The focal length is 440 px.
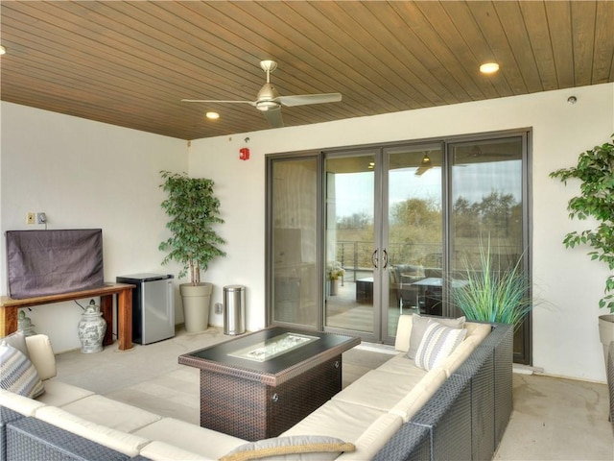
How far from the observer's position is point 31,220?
464 centimetres

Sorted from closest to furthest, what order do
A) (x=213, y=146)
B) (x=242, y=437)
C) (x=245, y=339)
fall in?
1. (x=242, y=437)
2. (x=245, y=339)
3. (x=213, y=146)

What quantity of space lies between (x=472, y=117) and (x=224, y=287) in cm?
362

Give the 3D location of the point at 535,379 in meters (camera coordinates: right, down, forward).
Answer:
(2.09, 1.37, 4.03)

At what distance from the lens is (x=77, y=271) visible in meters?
4.89

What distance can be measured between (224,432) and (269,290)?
321 cm

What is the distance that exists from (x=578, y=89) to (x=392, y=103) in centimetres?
167

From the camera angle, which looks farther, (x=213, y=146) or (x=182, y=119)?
(x=213, y=146)

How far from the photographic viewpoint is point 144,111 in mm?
4820

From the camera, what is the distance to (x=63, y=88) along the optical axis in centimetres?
403

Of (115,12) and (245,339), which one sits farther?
(245,339)

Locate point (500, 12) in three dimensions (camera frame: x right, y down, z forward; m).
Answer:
(1.15, -1.29, 2.61)

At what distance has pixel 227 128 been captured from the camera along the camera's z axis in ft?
18.7

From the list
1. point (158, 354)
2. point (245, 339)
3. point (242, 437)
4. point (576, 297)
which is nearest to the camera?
point (242, 437)

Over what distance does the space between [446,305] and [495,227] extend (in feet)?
3.17

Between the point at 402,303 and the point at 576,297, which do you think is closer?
the point at 576,297

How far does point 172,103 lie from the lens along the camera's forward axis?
4480 mm

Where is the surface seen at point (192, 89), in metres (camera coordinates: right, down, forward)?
(-1.05, -1.29, 4.05)

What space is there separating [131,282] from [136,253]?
0.60 metres

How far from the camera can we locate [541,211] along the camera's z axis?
13.6 feet

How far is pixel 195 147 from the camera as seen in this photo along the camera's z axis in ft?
21.2

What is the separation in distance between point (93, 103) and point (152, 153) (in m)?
1.46

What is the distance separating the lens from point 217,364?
2699mm
